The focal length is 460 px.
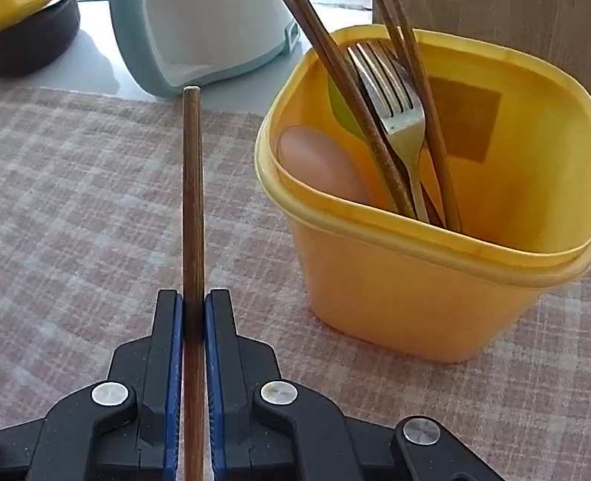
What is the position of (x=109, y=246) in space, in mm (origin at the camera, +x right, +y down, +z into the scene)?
(-134, 6, 316)

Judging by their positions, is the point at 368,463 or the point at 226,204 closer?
the point at 368,463

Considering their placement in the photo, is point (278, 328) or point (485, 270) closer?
point (485, 270)

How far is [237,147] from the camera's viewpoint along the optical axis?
35.8 cm

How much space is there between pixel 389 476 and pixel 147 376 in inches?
1.96

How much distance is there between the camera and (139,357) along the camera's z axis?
9.4cm

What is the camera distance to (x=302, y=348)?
0.270 metres

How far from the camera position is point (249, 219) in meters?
0.321

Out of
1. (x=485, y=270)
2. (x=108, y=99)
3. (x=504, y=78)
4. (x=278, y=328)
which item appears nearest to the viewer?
(x=485, y=270)

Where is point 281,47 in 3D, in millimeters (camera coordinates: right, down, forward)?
(-8, -180, 408)

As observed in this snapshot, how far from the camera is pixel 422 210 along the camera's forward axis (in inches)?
8.87

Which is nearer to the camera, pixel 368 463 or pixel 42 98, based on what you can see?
pixel 368 463

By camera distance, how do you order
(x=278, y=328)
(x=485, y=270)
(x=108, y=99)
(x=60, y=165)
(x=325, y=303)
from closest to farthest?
(x=485, y=270)
(x=325, y=303)
(x=278, y=328)
(x=60, y=165)
(x=108, y=99)

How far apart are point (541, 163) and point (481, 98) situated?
0.046 meters

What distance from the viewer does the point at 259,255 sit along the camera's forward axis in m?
0.305

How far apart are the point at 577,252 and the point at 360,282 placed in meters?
0.091

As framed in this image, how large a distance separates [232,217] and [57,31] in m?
0.333

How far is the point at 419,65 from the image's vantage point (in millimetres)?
198

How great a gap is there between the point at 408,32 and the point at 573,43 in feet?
0.847

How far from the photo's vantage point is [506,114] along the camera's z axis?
0.214 meters

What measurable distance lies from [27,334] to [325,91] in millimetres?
254

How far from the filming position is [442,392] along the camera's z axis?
0.815 feet

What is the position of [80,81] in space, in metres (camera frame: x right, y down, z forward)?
(-0.227, -0.170, 0.433)
